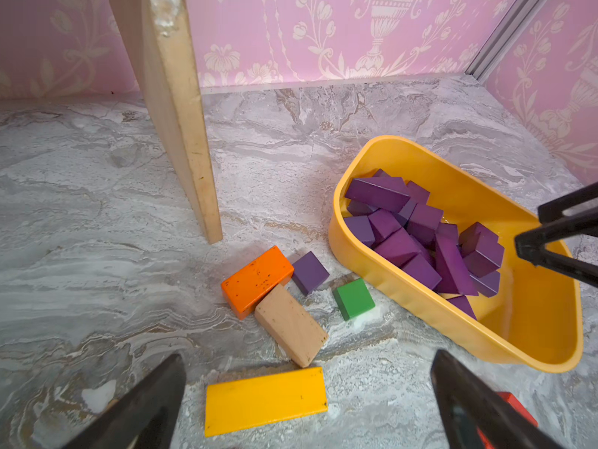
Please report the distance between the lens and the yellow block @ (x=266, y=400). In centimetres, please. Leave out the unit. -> 19.3
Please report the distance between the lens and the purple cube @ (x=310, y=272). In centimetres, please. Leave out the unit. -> 24.8
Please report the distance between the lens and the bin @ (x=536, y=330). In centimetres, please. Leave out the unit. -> 23.8
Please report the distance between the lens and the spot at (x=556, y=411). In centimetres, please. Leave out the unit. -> 23.8
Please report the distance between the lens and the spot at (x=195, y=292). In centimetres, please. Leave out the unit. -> 23.7
